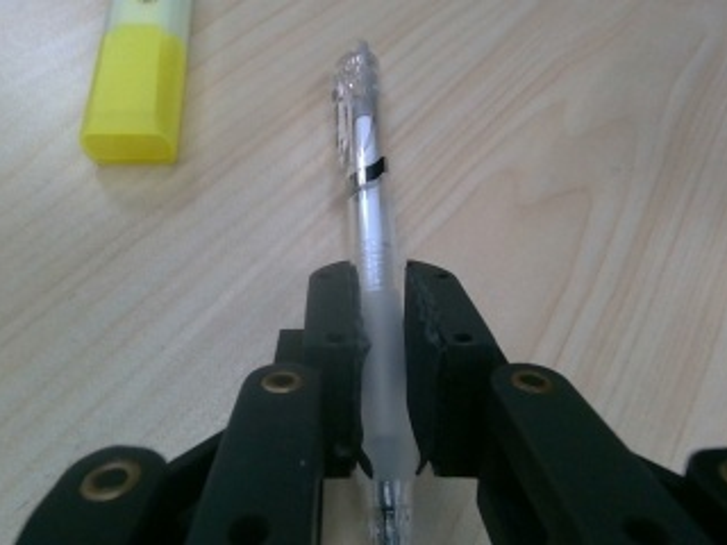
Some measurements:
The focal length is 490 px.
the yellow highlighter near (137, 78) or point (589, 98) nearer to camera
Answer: The yellow highlighter near (137, 78).
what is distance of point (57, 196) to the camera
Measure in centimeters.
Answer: 12.3 centimeters.
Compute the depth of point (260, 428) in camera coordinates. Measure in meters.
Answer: 0.061 meters.
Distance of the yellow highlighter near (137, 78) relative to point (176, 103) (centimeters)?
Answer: 1.2 centimeters.
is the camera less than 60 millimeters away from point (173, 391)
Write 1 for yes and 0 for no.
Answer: 0
